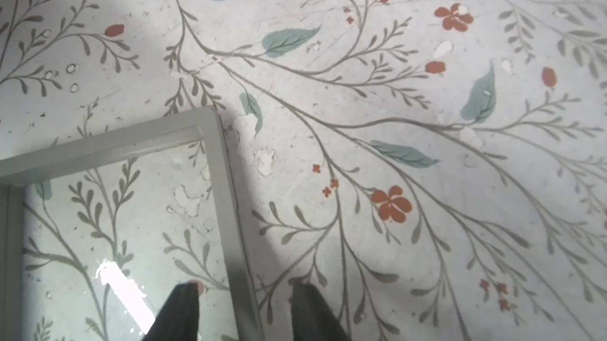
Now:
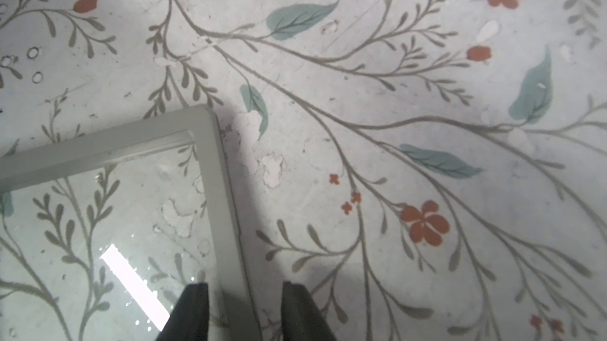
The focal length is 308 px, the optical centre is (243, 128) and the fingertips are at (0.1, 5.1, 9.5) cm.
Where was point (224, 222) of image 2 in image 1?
[226, 203]
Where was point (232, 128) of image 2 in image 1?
[233, 128]
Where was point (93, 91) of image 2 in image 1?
[119, 99]
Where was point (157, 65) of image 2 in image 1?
[172, 77]
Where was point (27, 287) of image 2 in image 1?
[62, 258]
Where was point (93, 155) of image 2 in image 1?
[119, 146]
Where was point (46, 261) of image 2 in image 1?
[77, 236]
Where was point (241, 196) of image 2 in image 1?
[240, 183]
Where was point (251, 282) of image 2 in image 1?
[248, 253]
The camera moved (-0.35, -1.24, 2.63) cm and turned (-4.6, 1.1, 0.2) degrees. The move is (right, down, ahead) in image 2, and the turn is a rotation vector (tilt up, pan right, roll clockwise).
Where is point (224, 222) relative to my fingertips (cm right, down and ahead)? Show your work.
In image 1: (226, 203)
Lens distortion: small
Without the rotation = (226, 203) rotated by (4.6, -1.1, -0.2) degrees = (221, 177)
Disparity in y = 177 - 222 = -45 px
Pixels from centre = 177 - 128 = 49 px
Depth = (focal length * move down - pixels from centre * move ahead) / disparity = (308 * (-1.24) - 49 * 2.63) / (-45) = (-381.92 - 128.87) / (-45) = -510.79 / (-45) = 11.4 cm
Right of the camera ~ -0.7 cm
Down from the camera ~ 3.2 cm
Offset = (right, down, depth) - fingertips = (-0.7, 3.2, 11.4) - (0.1, 5.1, 9.5) = (-0.8, -1.9, 1.9) cm
Would closing now pinch that exact spot? no
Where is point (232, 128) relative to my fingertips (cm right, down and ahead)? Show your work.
In image 1: (233, 128)
Lens distortion: small
Without the rotation = (233, 128) rotated by (4.6, -1.1, -0.2) degrees = (227, 103)
Disparity in y = 103 - 128 = -25 px
Pixels from centre = 103 - 128 = -25 px
Depth = (focal length * move down - pixels from centre * move ahead) / disparity = (308 * (-1.24) - (-25) * 2.63) / (-25) = (-381.92 - (-65.75)) / (-25) = -316.17 / (-25) = 12.6 cm
Right of the camera = (x - centre x) * depth / focal length = (232 - 243) * 12.6 / 308 = -0.4 cm
Down from the camera = (y - centre y) * depth / focal length = (128 - 128) * 12.6 / 308 = 0.0 cm
Offset = (right, down, depth) - fingertips = (-0.4, 0.0, 12.6) - (0.1, 5.1, 9.5) = (-0.5, -5.1, 3.1) cm
Would closing now pinch that exact spot? no
